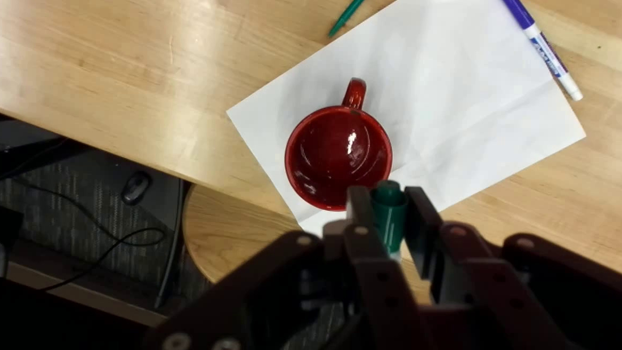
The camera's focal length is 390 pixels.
Find which of the green marker located at x=389, y=220 and the spot at x=495, y=192 lies farther from the camera.
spot at x=495, y=192
Estimate the distance between the camera and the dark red mug located at x=339, y=151. Use m.
0.39
What's the camera depth reading for the spot at x=77, y=15 (m)?
0.38
How far back from the lens is the spot at x=400, y=199 (m)?
0.16
How far back from the lens is the spot at x=80, y=170 (m)?
1.37
Relative to the camera, is the spot at x=160, y=95 nearer than the spot at x=235, y=318?
No.
So how far away from us is the spot at x=539, y=255 in this picture (m)?
0.11
